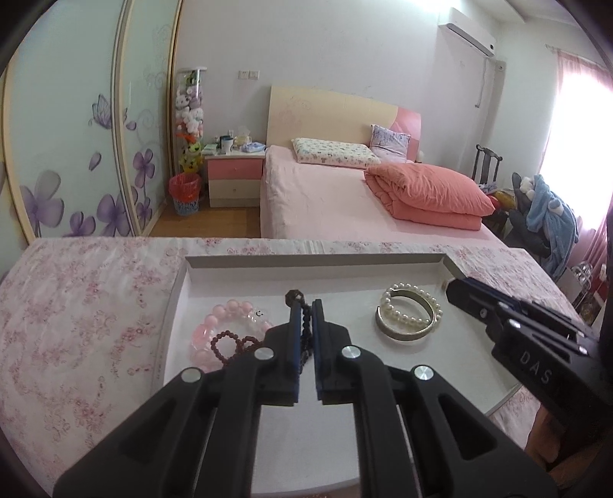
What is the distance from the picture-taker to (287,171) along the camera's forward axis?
1.423m

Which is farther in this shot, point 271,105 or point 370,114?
point 370,114

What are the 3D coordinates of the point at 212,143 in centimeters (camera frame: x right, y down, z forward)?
(-81.9, -93.6, 179.6)

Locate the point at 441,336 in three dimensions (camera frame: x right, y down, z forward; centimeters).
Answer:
(14.6, 9.2, 20.9)

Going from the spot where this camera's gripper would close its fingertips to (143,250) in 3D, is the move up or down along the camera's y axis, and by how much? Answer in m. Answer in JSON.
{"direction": "up", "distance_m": 0.034}

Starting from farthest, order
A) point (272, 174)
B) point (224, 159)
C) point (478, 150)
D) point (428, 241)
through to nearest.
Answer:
point (478, 150)
point (224, 159)
point (272, 174)
point (428, 241)

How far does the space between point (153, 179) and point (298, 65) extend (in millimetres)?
1494

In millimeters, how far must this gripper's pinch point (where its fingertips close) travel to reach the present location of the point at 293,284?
114

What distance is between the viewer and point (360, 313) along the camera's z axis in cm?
22.7

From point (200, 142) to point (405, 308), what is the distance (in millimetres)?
1960

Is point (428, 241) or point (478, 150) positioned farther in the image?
point (478, 150)

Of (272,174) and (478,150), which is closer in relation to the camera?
(272,174)

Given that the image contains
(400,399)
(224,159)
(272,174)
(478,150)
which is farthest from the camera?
(478,150)

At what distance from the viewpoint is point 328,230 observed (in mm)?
951

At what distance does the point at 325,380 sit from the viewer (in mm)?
69

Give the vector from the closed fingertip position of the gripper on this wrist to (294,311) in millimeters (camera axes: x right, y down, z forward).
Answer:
(-5, -6, -21)

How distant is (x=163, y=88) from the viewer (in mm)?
1277

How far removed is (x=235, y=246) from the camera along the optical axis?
29.3cm

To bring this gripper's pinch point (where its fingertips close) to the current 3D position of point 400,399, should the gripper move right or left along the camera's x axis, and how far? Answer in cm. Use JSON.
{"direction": "right", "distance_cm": 3.3}

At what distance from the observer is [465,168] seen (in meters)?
2.399

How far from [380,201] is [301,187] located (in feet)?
1.448

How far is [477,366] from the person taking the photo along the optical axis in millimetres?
176

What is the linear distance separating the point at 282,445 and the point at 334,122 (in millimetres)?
2118

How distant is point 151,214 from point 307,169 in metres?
1.208

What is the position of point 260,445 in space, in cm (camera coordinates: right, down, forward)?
(-3.1, 13.4, 11.7)

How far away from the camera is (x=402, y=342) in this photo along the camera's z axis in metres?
0.202

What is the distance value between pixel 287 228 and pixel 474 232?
1.094m
